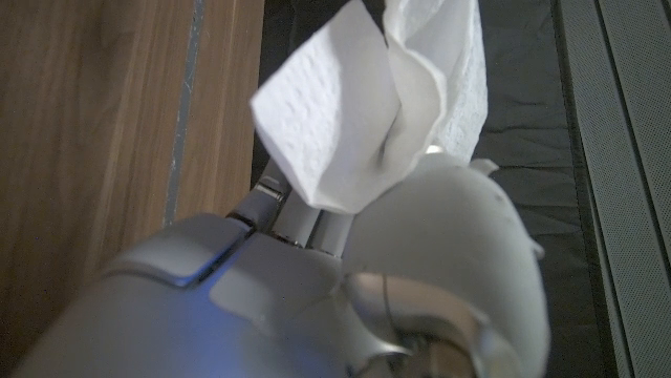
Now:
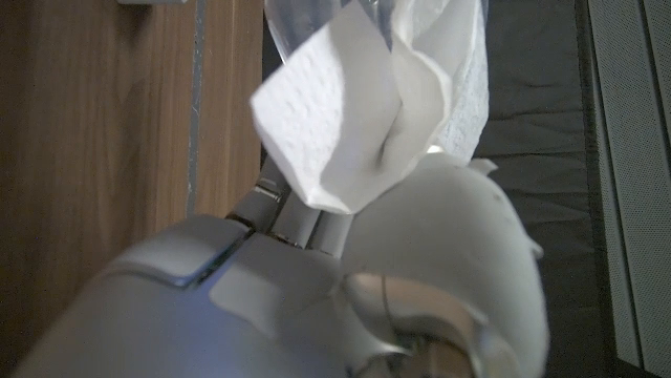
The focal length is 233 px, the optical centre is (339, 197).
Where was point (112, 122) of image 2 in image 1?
[89, 62]
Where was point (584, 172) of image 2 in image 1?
[573, 187]
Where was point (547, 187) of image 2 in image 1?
[540, 200]
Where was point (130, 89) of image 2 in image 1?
[115, 36]
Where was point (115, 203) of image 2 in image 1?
[82, 154]
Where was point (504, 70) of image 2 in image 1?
[495, 87]
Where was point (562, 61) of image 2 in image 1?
[547, 82]
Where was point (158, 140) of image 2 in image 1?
[143, 101]
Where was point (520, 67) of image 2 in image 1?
[509, 85]
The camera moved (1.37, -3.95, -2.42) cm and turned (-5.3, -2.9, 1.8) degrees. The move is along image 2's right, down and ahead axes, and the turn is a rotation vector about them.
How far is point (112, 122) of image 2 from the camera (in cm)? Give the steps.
Same point in image 1: (89, 62)
Lens distortion: small, but non-square pixels can throw off triangulation
Estimated depth ≈ 18.2 cm
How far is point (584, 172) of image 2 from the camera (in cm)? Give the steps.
Same point in image 1: (573, 187)
Lens distortion: small
With the camera's turn undone = (573, 187) rotated by (5.3, 2.9, -1.8) degrees = (600, 156)
Parallax in x = 600 − 584 = 16 px
Pixels from centre = 600 − 339 = 261 px
Depth = (focal length × move right − pixels from centre × move ahead) / parallax = (233 × 1.37 − 261 × (-2.42)) / 16 = (319.21 − (-631.62)) / 16 = 950.83 / 16 = 59.4 cm
